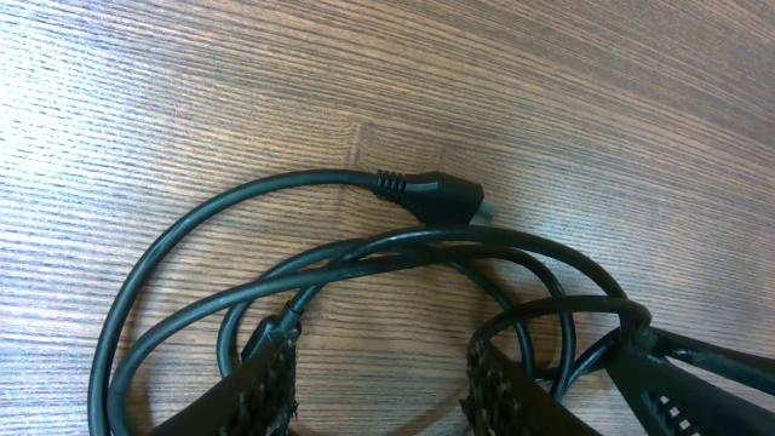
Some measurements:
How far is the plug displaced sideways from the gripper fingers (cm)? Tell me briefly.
Should be 1.9 cm right.
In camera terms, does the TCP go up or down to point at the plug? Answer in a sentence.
Shift up.
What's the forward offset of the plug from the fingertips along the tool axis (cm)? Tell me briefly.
Still 7.2 cm.
